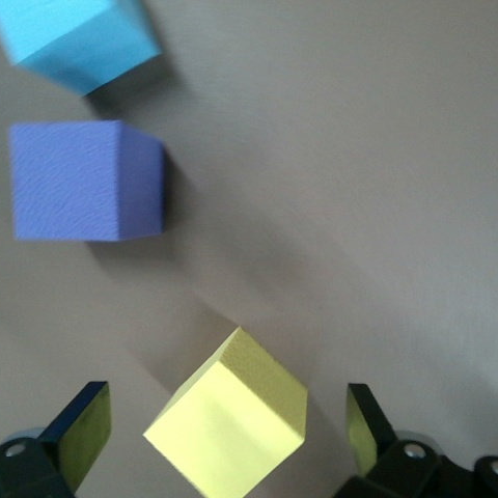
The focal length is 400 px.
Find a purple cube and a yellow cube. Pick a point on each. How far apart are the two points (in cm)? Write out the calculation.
Purple cube: at (84, 181), depth ≈ 20.3 cm
Yellow cube: at (226, 426), depth ≈ 20.7 cm
Offset in the image plane ≈ 14.5 cm
Depth offset = 20.7 - 20.3 = 0.4 cm
Distance = √(offset in the image plane² + depth offset²) = √(14.5² + 0.4²) = 14.5 cm
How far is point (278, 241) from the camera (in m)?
0.252
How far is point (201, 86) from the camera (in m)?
0.250
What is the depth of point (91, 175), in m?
0.202
